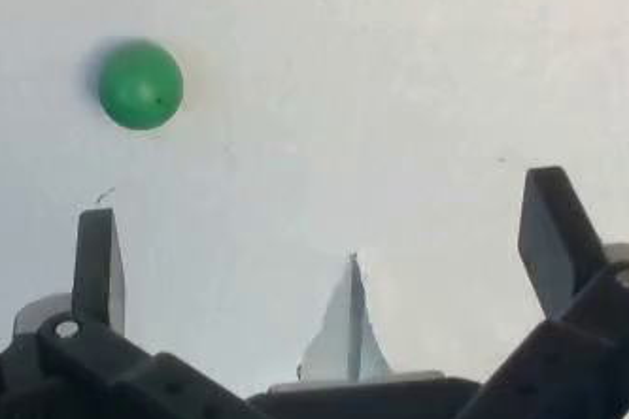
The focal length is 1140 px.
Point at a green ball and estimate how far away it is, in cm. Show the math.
Location: (140, 74)
Edges: (140, 40), (140, 129)
Size in the image = 129 - 40 = 89 px
Physical size: about 4.3 cm
Distance from the camera = focal length * physical size / size in the image = 1140 * 4.3 / 89 = 55.1 cm
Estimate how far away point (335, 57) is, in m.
0.60
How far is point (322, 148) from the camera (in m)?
0.64
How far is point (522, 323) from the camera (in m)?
0.74
